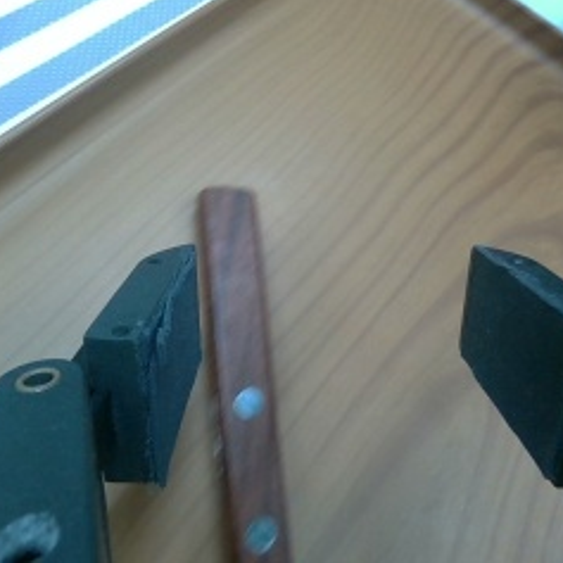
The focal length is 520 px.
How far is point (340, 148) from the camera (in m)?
0.18
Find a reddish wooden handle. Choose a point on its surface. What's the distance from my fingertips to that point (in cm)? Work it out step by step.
Where the fingertips would meet: at (326, 287), depth ≈ 11.2 cm
Reddish wooden handle: at (241, 350), depth ≈ 12.9 cm
Ahead = object depth − fingertip depth = 12.9 − 11.2 = 1.7 cm
Right of the fingertips ≈ -2.0 cm
Down from the fingertips ≈ 1.6 cm
Total distance = √(ahead² + right² + down²) = √(1.7² + (-2.0)² + 1.6²) = 3.1 cm
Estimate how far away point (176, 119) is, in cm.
16.3
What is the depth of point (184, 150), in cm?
15.8
